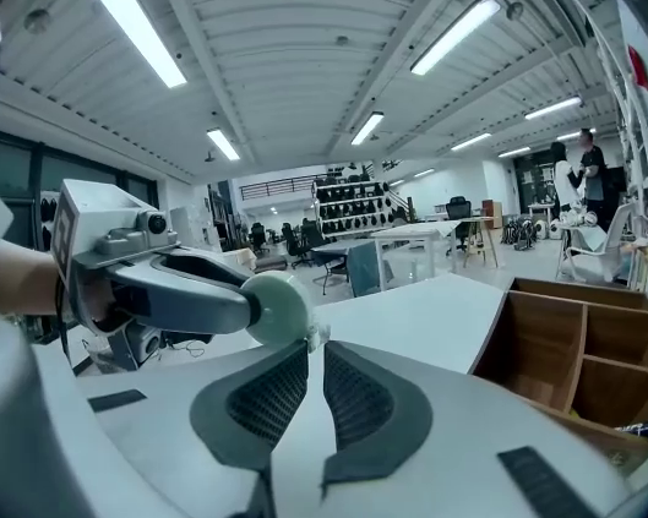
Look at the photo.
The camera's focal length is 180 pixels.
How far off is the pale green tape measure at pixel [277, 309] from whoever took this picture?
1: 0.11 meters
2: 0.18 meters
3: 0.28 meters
1

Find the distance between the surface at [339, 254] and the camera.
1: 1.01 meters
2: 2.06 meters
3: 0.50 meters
2

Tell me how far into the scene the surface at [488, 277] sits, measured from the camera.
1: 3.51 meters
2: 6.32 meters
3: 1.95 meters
3

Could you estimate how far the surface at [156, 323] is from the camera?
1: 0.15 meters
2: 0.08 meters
2

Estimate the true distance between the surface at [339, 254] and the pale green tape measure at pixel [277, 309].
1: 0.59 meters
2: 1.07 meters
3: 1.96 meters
3

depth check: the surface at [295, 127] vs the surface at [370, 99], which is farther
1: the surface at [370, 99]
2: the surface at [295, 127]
2

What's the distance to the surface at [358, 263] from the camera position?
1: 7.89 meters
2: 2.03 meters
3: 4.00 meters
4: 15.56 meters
2

